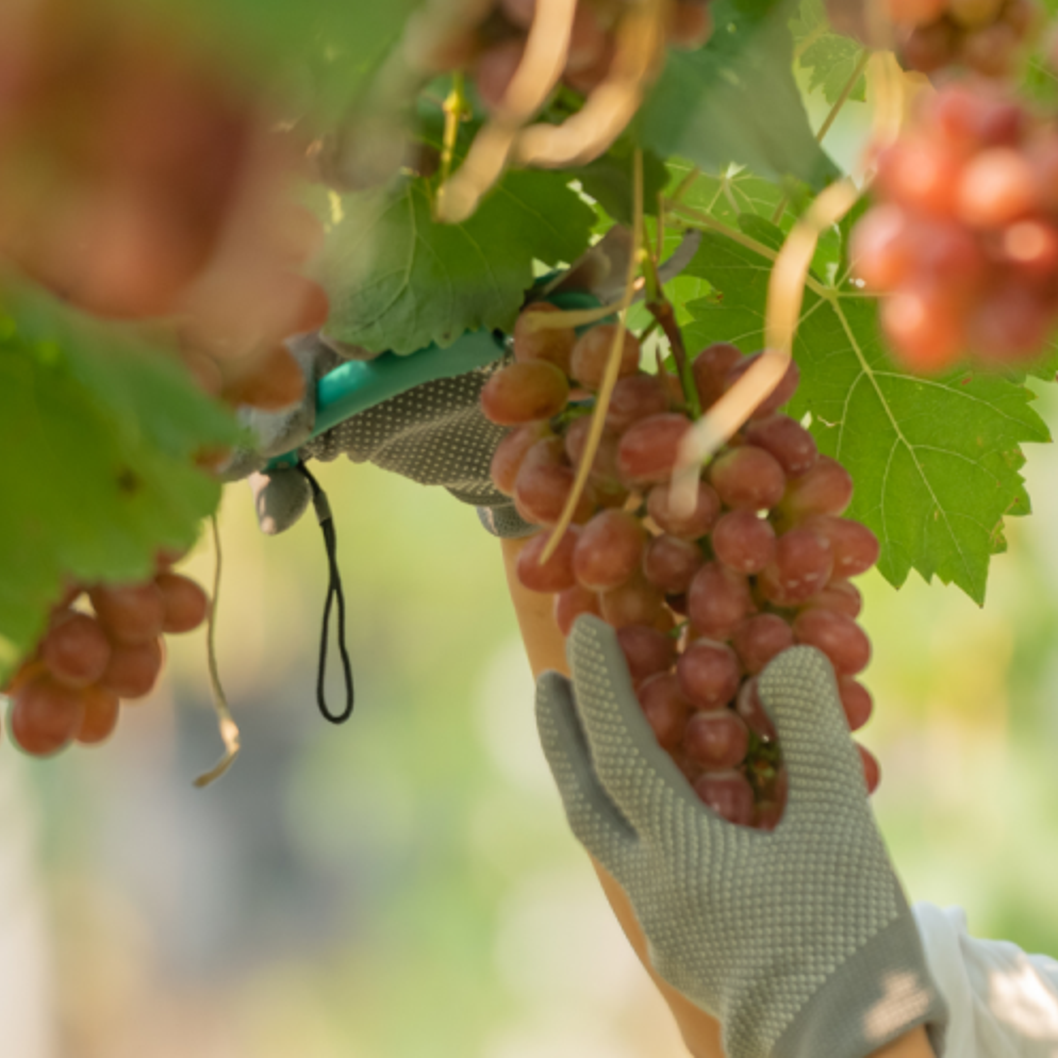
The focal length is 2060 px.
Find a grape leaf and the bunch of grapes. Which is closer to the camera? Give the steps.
Grape leaf: pixel (888, 420), depth ≈ 74.4 cm
Bunch of grapes: pixel (686, 548), depth ≈ 64.5 cm
Depths: 64.5 < 74.4
Answer: bunch of grapes
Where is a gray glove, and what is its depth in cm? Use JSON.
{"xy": [382, 441], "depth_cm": 82.3}
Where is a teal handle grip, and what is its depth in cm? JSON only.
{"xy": [414, 369], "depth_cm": 72.9}
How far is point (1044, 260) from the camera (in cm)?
41.0
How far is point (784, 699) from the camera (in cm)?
64.1
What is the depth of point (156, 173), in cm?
37.6
